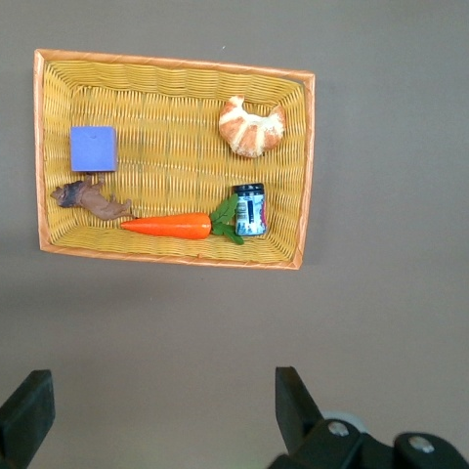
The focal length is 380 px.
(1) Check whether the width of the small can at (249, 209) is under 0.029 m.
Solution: No.
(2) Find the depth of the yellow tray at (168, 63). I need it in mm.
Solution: 516 mm.
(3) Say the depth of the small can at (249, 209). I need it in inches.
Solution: 22.5 in.
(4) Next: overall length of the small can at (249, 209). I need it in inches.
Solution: 3.1 in.
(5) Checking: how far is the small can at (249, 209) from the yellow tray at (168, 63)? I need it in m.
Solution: 0.236 m.
